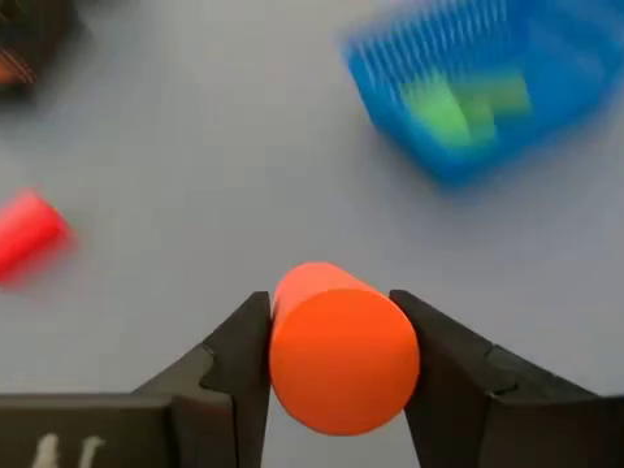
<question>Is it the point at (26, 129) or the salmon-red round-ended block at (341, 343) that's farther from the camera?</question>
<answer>The point at (26, 129)</answer>
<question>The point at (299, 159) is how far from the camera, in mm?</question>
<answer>292 millimetres</answer>
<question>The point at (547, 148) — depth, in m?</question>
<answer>0.260 metres</answer>
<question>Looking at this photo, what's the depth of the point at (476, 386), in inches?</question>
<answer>2.5 inches</answer>
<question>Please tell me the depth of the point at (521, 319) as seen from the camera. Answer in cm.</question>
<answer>20.9 centimetres</answer>
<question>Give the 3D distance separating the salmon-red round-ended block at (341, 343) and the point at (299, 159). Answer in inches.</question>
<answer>9.0 inches</answer>
